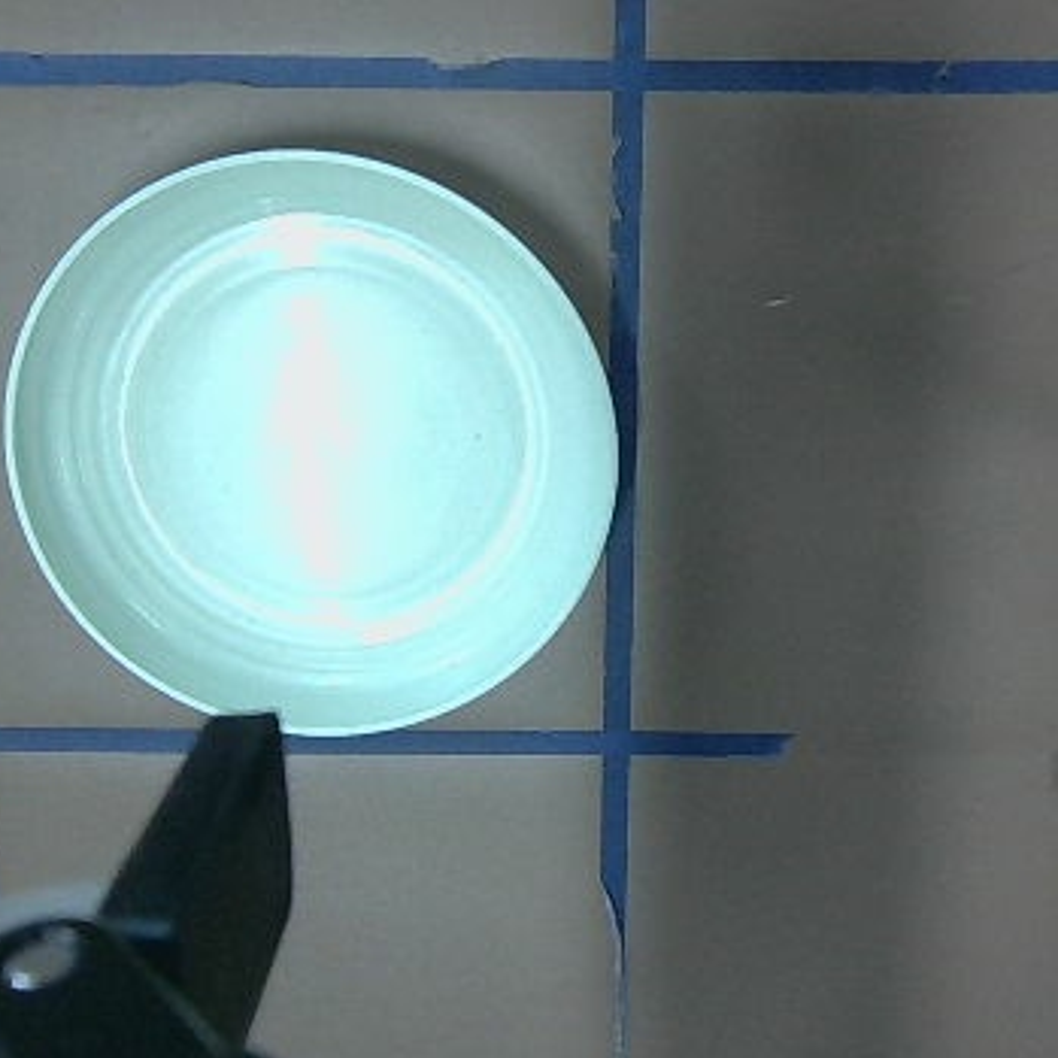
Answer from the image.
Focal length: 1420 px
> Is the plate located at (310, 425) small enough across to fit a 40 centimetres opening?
yes
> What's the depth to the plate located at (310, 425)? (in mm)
474
